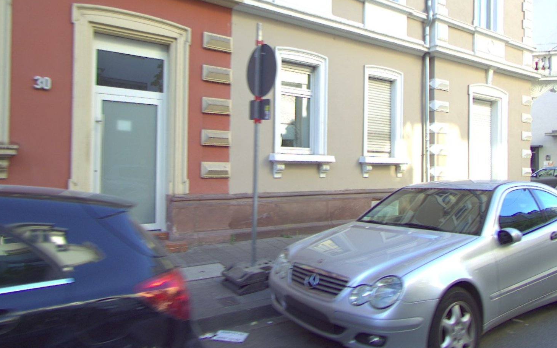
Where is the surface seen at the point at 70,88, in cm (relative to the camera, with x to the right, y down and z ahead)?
(-296, -118, 515)

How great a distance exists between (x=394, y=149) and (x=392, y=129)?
460 millimetres

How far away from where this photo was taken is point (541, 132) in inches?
927

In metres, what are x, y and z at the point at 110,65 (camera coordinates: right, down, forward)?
(-3.71, -2.29, 8.02)

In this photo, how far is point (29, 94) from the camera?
4.89 metres

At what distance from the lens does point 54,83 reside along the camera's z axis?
198 inches

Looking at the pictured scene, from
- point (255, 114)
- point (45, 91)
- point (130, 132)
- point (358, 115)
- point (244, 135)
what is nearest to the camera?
point (255, 114)

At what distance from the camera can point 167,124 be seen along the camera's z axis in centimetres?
608

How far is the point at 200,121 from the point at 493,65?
358 inches

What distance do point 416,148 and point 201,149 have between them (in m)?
5.81

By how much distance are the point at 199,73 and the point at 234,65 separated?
0.73 meters

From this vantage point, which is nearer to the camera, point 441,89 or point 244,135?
point 244,135

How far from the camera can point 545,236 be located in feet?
13.1

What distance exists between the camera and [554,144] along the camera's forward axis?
938 inches

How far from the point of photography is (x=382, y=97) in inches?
362

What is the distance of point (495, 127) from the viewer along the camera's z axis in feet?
37.9

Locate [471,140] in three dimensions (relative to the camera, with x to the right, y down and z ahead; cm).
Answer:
(559, -95, 1124)

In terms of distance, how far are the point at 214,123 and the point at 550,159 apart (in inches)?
978

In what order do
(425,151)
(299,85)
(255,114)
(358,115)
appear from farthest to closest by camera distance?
1. (425,151)
2. (358,115)
3. (299,85)
4. (255,114)

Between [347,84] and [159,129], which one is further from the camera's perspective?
[347,84]

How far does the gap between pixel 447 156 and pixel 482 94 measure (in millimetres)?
2522

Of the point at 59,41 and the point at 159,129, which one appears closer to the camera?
the point at 59,41

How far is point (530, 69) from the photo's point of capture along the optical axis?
1202cm
